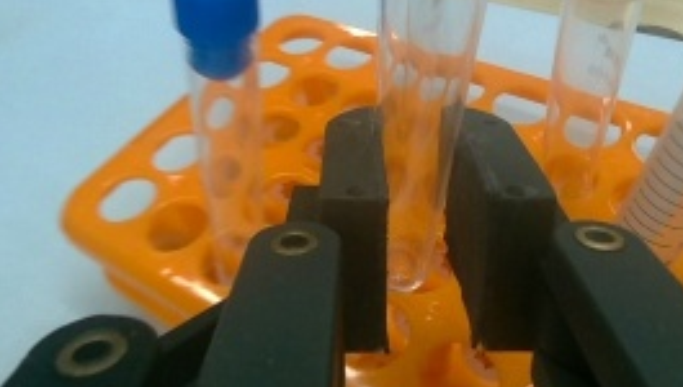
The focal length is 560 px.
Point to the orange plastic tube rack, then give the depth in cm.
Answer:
[150, 202], 18.1 cm

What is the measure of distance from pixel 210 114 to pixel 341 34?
11.4 centimetres

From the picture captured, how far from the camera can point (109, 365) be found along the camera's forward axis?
0.059 m

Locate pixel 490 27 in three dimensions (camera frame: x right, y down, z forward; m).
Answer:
(0.080, -0.089, 0.291)

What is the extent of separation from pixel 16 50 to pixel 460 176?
0.337 m

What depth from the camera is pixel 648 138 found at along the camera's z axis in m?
0.177

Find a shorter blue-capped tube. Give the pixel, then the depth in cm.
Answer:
(220, 96), 11.2 cm

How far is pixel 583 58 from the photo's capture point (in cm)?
11.4

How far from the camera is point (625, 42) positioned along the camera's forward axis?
10.8 centimetres

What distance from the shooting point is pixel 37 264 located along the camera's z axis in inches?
8.99

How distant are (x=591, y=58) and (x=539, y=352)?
0.066 meters

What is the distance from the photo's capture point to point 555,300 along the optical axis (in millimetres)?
73

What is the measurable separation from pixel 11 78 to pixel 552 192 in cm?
32.8

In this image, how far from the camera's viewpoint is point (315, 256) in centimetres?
7.1

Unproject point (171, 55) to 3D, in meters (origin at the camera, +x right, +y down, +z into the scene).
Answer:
(-0.094, -0.077, 0.314)

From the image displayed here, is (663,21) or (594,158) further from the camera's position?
(663,21)

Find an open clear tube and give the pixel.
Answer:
(591, 68)

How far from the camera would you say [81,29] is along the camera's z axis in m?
0.345

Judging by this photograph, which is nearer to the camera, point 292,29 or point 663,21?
point 292,29

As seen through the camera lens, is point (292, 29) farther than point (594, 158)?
Yes
